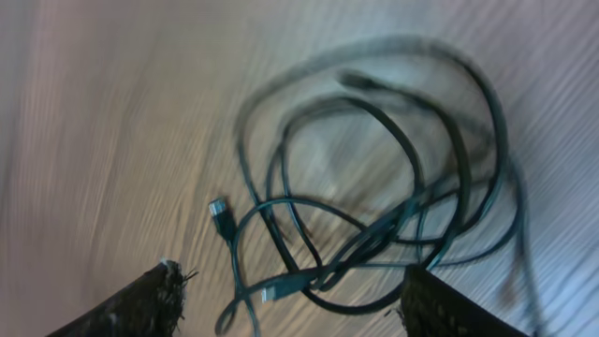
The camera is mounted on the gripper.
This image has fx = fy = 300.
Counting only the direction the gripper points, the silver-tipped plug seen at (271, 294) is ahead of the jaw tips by 14.2 centimeters.
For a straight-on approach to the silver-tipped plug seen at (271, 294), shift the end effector 2.5 centimeters left and 16.1 centimeters down.
